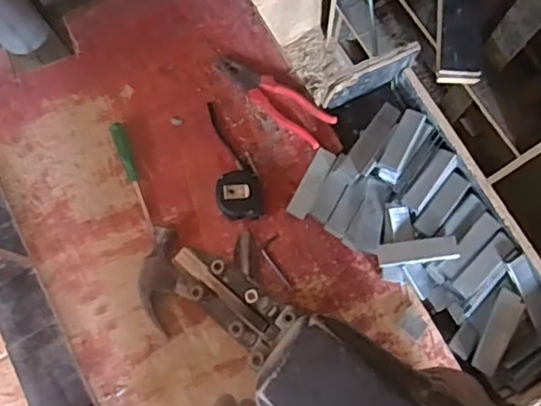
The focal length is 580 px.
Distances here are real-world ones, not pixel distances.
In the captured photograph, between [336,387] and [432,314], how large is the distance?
1.766 ft

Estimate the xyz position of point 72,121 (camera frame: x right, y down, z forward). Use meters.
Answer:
(-0.292, -0.123, 0.842)

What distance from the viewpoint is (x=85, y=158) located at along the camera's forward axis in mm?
830

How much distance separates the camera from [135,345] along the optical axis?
778 millimetres

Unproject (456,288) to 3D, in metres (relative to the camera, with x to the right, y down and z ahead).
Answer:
(0.241, 0.105, 0.776)

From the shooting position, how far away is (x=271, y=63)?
0.851 metres

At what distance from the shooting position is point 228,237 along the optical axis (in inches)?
31.75

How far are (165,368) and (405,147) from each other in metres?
0.434

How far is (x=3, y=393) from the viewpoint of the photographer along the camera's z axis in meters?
0.765

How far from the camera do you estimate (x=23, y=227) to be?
803 millimetres

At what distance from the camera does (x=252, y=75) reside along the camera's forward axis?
84.5cm

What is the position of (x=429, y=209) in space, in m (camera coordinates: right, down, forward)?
(0.215, 0.004, 0.796)

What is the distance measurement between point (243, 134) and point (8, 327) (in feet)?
1.299

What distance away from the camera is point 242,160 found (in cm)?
82.5

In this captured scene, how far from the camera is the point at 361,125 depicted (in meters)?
0.847

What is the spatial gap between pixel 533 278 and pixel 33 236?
672 millimetres

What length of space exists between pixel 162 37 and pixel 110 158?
0.663 feet
